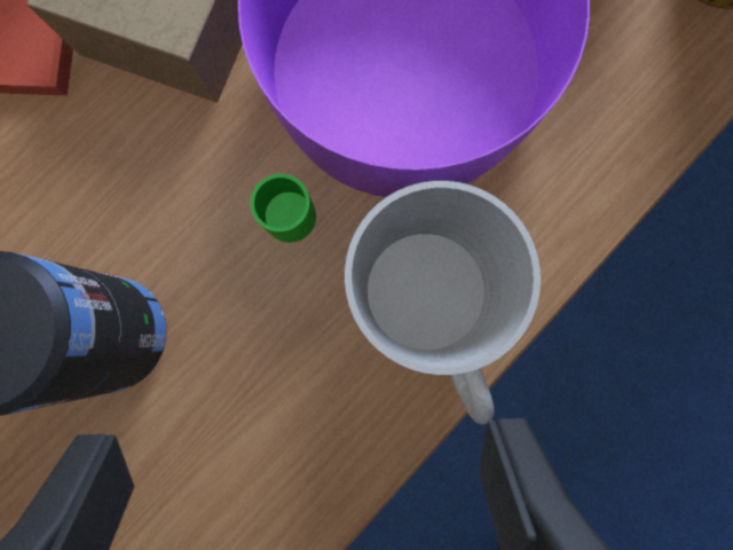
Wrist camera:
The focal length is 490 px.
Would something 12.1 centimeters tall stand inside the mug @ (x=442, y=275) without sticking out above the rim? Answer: No.
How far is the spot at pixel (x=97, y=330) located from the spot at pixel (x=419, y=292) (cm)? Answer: 18.4
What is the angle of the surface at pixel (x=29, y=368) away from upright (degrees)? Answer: 90
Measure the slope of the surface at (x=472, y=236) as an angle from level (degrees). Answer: 84
